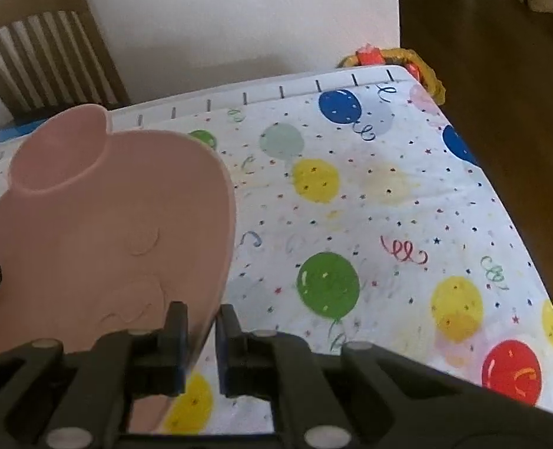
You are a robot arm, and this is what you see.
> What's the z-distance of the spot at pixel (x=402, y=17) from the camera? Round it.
approx. 184 centimetres
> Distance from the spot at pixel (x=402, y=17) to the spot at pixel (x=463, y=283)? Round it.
approx. 190 centimetres
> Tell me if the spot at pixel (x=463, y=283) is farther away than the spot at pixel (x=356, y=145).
no
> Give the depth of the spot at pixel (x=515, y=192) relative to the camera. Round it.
approx. 123 centimetres
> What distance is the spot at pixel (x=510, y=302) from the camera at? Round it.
approx. 28 centimetres
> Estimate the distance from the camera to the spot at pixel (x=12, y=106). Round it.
approx. 107 centimetres
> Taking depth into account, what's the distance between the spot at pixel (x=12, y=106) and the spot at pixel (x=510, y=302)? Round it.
approx. 129 centimetres
